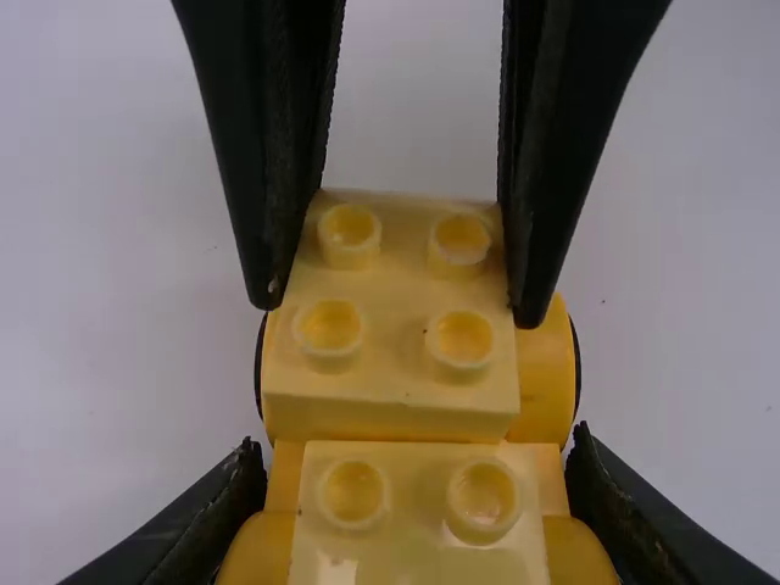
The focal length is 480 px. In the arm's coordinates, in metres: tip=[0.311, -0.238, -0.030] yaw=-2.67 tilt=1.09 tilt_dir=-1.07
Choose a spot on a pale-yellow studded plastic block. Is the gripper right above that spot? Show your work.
Pale-yellow studded plastic block: at (390, 379)
Going straight down, the gripper lands at: (402, 469)
Offset right in the image: about 0.000 m
Offset up in the image: about 0.001 m
Image right, in the arm's axes = (cos(yaw), sin(yaw)) = (cos(-2.67), sin(-2.67)) = (-0.891, -0.454)
Image up, in the arm's axes = (-sin(yaw), cos(yaw)) = (0.454, -0.891)
Move = offset right * image right + offset up * image up = 0.000 * (-0.891, -0.454) + 0.001 * (0.454, -0.891) = (0.000, -0.001) m
Goal = tip + move = (0.311, -0.238) + (0.000, -0.001) = (0.311, -0.239) m
Distance to move = sqrt(0.000^2 + (-0.001)^2) = 0.001 m
Lined up (within 0.02 m)? 0.001 < 0.02, so yes
